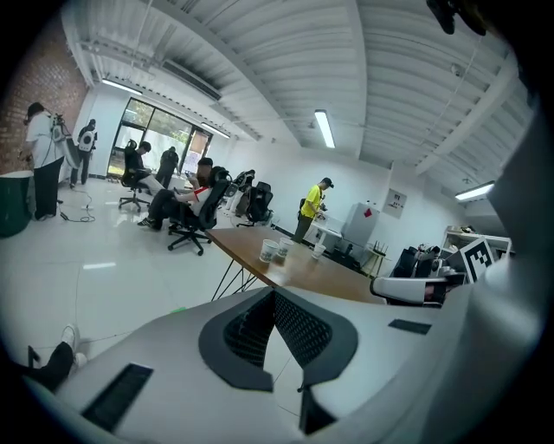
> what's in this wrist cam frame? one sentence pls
A fisheye view past a gripper's dark fingers shows a bright white workshop or office with cups on a wooden table, black office chairs and several people in the background.
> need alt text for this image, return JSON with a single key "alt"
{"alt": "Fisheye gripper-camera view of cups on a wooden table in a white room with people and office chairs"}
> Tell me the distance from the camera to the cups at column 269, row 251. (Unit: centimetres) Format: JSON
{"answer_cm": 58}
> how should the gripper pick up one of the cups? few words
Gently by the sides, keeping it upright.
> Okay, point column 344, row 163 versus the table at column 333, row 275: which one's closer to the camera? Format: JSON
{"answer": "table at column 333, row 275"}
